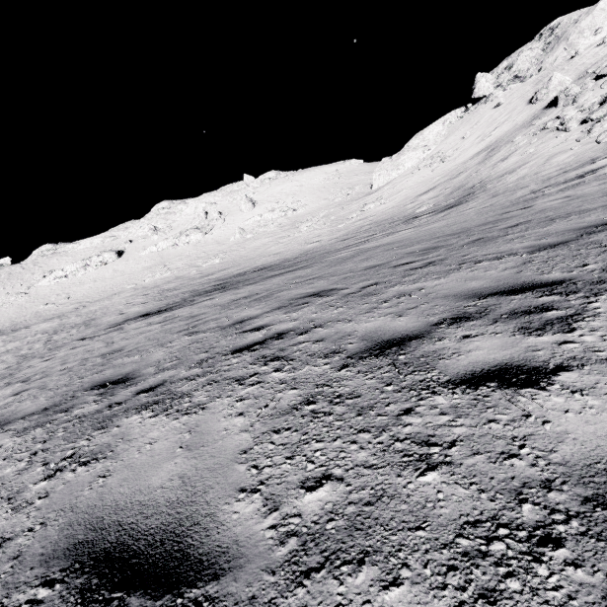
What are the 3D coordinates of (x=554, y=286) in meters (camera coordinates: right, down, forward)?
(2.69, -0.18, 3.37)

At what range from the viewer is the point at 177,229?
59.8 m

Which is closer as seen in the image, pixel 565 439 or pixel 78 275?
pixel 565 439

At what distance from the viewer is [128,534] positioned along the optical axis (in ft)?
5.75

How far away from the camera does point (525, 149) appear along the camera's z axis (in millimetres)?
23641

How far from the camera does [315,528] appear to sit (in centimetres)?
145

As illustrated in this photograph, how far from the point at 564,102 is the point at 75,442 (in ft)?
121

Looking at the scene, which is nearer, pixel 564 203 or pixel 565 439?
pixel 565 439

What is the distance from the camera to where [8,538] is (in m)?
2.02

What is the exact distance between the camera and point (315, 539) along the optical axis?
140cm

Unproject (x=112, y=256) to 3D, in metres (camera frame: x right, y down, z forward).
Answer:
(-32.30, -8.03, 53.46)

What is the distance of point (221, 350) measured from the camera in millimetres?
4863

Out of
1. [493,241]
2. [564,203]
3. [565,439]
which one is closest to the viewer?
[565,439]

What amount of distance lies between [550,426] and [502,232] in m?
8.03

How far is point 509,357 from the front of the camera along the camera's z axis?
233 centimetres

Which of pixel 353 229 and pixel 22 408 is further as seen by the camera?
pixel 353 229

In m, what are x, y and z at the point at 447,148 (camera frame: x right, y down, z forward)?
(17.65, -18.99, 38.53)

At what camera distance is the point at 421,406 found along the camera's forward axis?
2081 millimetres

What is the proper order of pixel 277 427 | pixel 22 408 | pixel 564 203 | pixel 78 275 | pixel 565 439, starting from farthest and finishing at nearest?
pixel 78 275, pixel 564 203, pixel 22 408, pixel 277 427, pixel 565 439

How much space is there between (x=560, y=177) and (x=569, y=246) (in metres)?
15.0

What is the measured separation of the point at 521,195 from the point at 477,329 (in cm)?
1714

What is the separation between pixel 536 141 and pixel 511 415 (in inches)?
1177

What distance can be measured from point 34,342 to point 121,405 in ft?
89.8
